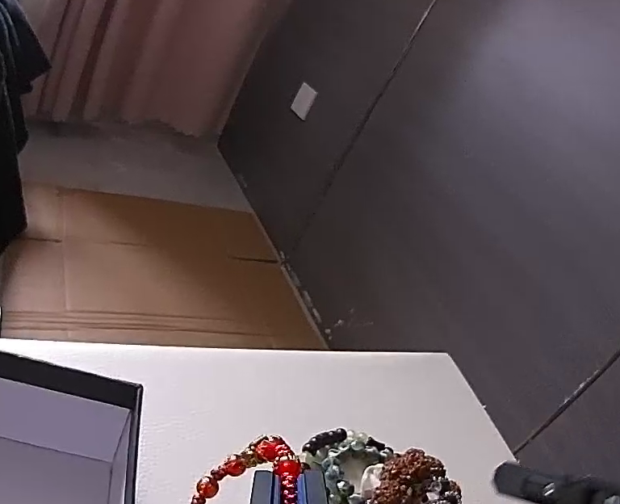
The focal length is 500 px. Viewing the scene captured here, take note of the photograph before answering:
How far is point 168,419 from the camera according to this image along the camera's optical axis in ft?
0.782

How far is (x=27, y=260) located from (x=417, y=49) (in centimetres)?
91.8

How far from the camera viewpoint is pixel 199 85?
4.953 feet

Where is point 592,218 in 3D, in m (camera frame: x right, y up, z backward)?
(0.414, 0.068, -0.651)

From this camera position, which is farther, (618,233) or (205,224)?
(205,224)

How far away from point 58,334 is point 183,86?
0.981 metres

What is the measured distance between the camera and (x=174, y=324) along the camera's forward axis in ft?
3.089

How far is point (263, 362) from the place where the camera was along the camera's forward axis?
0.307 metres

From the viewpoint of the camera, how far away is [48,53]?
1199mm

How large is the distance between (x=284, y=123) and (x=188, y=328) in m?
0.704

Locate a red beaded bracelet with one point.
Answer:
(237, 468)

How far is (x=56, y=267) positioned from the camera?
922 millimetres

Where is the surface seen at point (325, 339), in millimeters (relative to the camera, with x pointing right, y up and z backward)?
(36, -197, -1112)

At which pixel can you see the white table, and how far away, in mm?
(362,384), 331 mm

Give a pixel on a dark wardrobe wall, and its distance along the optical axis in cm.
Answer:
[563,118], 70.9 cm

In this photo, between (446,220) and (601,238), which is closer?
(601,238)

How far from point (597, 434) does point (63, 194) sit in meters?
1.225

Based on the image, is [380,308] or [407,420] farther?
[380,308]

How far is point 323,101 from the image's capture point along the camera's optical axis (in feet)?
4.106

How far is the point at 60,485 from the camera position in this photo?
0.583 feet
